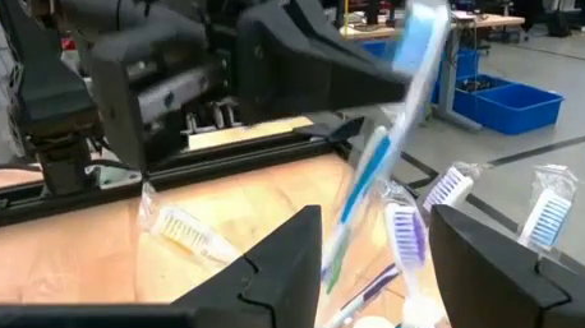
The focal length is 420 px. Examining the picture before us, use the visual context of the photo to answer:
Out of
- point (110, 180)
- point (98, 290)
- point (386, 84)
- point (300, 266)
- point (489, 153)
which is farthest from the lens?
point (489, 153)

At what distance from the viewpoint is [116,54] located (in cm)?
15.0

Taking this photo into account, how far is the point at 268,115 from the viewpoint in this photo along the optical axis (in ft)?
0.694

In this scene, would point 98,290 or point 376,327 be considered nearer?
point 376,327

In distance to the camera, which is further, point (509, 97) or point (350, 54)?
point (509, 97)

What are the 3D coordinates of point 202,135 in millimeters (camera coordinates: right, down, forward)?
(-150, -48, 716)

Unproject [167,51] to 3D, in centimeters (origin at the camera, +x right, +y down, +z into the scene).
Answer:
(-4.9, -4.5, 16.9)

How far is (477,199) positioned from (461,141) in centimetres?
75.4

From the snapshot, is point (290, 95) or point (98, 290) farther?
point (98, 290)

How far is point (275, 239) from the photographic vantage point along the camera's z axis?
83mm

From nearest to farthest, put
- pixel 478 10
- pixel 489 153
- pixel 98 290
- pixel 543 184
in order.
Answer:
pixel 543 184 < pixel 98 290 < pixel 489 153 < pixel 478 10

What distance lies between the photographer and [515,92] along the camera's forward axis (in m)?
2.911

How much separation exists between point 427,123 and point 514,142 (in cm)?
63.6

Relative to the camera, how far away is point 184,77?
18.0cm

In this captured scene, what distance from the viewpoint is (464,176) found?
0.726 ft

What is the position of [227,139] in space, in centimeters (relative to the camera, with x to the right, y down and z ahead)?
(-10.5, -4.1, 69.8)

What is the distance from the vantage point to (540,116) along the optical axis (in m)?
2.710

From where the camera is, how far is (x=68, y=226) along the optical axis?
1.686ft

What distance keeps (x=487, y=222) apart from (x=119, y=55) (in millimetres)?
2000

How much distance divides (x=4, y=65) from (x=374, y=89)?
268.8 cm

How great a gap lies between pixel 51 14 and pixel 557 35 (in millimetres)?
6268

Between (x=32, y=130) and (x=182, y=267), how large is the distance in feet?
0.764

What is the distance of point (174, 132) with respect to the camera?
0.186 metres
